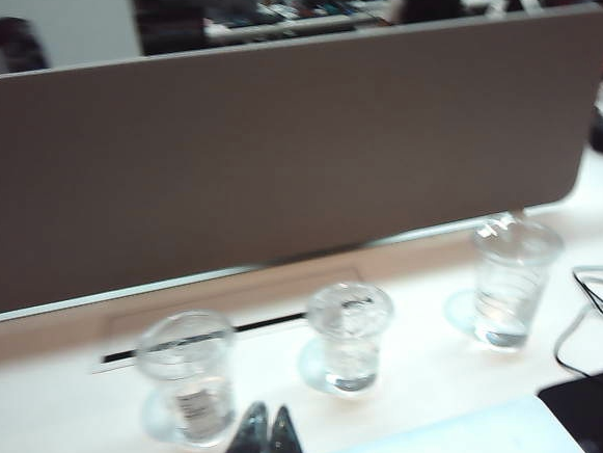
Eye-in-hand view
(1) The spot at column 160, row 271 — depth? Report lengths in cm.
Solution: 72.7 centimetres
(2) Now find how far the spot at column 224, row 125 is from the spot at column 160, row 271. Report lengths in cm.
Solution: 25.4 centimetres
(3) Report the point-to-point distance between the spot at column 484, row 164 and the spot at column 323, row 216. Report lengths in cm.
Solution: 26.9 centimetres
(4) how far between the spot at column 14, row 292 and the spot at column 560, row 387
Report lengths in cm.
Solution: 73.0 centimetres
(5) Please tell me the depth of the spot at column 560, row 387 as seen from the camera. Report lengths in cm.
Solution: 51.1 centimetres
(6) Can you tell how far the spot at column 550, row 128 is from the camera? Report lengths in cm.
Solution: 73.1 centimetres
(7) Identify the one closer to the camera: the spot at column 224, row 125 or the spot at column 484, row 164.
Solution: the spot at column 224, row 125
